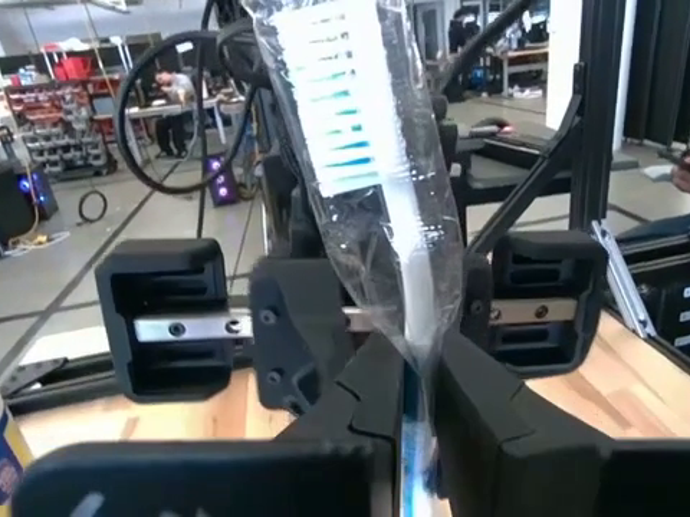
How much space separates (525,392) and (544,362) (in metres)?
0.15

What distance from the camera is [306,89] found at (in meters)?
0.09

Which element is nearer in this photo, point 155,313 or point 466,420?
point 466,420

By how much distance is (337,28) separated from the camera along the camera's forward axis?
0.09 m

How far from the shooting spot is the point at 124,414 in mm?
578

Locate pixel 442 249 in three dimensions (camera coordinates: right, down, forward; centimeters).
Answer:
(2.0, -0.2, 9.6)

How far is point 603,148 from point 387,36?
53.3cm

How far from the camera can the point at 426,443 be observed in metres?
0.10

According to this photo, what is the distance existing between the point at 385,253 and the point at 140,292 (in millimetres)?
121

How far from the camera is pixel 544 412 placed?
0.208 ft

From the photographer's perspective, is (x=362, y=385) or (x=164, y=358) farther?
(x=164, y=358)

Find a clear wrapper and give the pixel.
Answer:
(383, 187)

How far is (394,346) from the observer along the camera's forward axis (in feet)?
0.30

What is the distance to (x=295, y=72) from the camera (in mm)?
94

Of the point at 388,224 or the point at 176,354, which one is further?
the point at 176,354

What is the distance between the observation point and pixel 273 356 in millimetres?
183

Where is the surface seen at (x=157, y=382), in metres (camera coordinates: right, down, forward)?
(-0.075, 0.050, 0.190)
